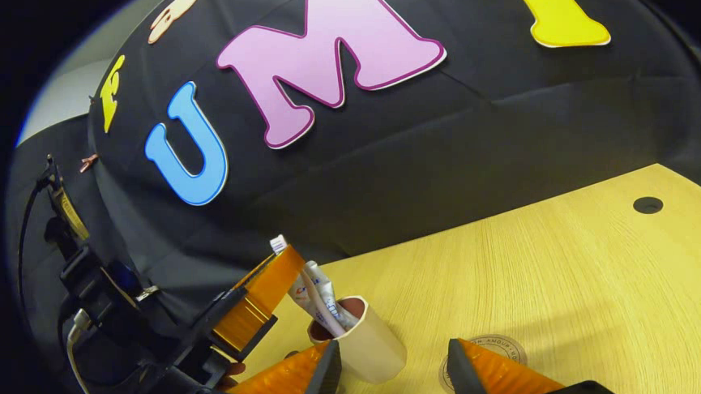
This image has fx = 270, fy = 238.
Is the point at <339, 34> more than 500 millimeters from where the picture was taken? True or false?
False.
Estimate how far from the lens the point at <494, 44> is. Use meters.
0.294 meters.
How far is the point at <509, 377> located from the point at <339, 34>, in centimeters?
50.0 centimeters.
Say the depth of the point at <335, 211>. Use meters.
0.538 meters.
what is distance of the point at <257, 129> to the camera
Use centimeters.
48.1 centimeters.
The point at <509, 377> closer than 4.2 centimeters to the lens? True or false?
False.
